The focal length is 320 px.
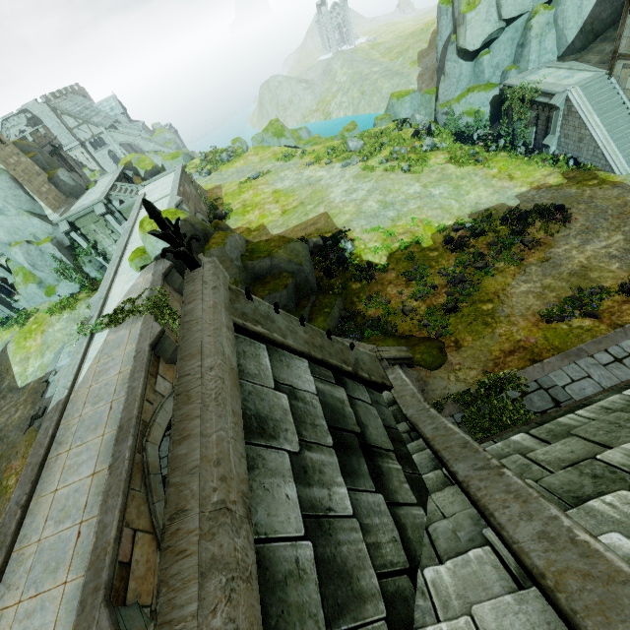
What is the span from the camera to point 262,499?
2375 millimetres

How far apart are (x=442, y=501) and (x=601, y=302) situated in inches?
584

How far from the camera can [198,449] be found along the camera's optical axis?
211 cm

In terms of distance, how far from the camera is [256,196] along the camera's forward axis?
31.3 metres

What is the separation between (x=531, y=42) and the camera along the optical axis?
2230 centimetres

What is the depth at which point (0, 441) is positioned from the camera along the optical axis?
21.2 meters

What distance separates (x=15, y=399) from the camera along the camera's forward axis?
24.1 metres

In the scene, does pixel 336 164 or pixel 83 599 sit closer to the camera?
pixel 83 599

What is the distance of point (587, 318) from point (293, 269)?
543 inches

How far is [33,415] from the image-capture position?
19.8 metres

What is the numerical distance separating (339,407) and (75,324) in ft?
98.0

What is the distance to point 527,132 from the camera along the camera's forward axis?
2322cm

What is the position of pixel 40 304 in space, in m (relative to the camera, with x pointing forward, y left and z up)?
(29.19, 25.40, 0.96)

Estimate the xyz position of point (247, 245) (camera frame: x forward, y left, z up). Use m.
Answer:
(18.50, 3.96, 4.08)

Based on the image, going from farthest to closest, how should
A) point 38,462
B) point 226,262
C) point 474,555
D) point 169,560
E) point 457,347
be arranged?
point 226,262
point 457,347
point 38,462
point 474,555
point 169,560

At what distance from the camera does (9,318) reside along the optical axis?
96.0 feet

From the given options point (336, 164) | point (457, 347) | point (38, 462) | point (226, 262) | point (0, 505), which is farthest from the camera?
point (336, 164)

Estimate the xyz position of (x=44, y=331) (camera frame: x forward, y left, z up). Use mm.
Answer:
(26094, 22384, -1345)

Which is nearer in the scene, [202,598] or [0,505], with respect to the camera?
[202,598]

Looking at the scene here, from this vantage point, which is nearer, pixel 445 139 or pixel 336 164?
pixel 445 139

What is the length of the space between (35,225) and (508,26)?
3935 centimetres

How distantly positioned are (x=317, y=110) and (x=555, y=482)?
75.9 m

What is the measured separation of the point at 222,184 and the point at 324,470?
39.4 meters
